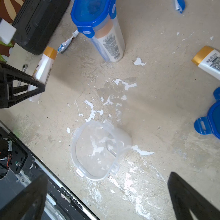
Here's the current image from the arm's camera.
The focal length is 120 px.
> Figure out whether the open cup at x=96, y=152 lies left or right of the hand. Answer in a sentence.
The open cup at x=96, y=152 lies to the gripper's left.
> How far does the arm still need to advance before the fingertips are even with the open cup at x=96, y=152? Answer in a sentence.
The forward distance from the fingertips along the tool axis to the open cup at x=96, y=152 is 18.7 cm.
